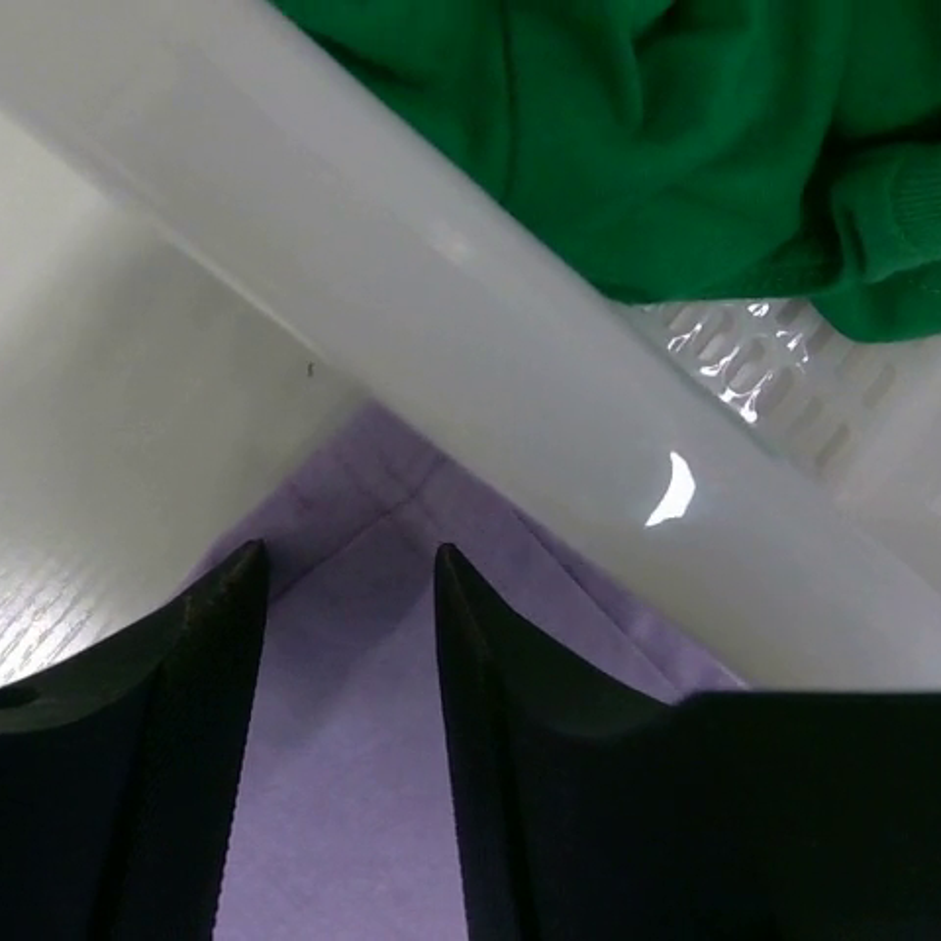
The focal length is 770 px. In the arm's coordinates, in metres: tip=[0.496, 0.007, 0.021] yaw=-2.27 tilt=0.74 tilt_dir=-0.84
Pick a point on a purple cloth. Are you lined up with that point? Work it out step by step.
Purple cloth: at (342, 843)
Spot straight below the gripper: (345, 554)
Gap right in the picture ≈ -0.001 m
Gap up in the picture ≈ -0.065 m
Picture right, in the arm's axes = (cos(yaw), sin(yaw)) = (cos(-2.27), sin(-2.27)) = (-0.644, -0.765)
Picture up, in the arm's axes = (-sin(yaw), cos(yaw)) = (0.765, -0.644)
Move = gap right × picture right + gap up × picture up = -0.001 × (-0.644, -0.765) + (-0.065) × (0.765, -0.644) = (-0.049, 0.043) m
New position = tip + move = (0.496, 0.007) + (-0.049, 0.043) = (0.447, 0.050) m
Length of the move = √((-0.049)² + 0.043²) = 0.065 m
Lined up (within 0.02 m)? 0.065 ≥ 0.02, so no
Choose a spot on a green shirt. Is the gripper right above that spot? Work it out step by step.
Green shirt: at (698, 148)
Spot straight below the gripper: (345, 554)
Gap right in the picture ≈ 0.045 m
Gap up in the picture ≈ 0.068 m
Picture right, in the arm's axes = (cos(yaw), sin(yaw)) = (cos(-2.27), sin(-2.27)) = (-0.644, -0.765)
Picture up, in the arm's axes = (-sin(yaw), cos(yaw)) = (0.765, -0.644)
Move = gap right × picture right + gap up × picture up = 0.045 × (-0.644, -0.765) + 0.068 × (0.765, -0.644) = (0.023, -0.078) m
New position = tip + move = (0.496, 0.007) + (0.023, -0.078) = (0.519, -0.071) m
Length of the move = √(0.023² + (-0.078)²) = 0.081 m
Lined up (within 0.02 m)? 0.081 ≥ 0.02, so no
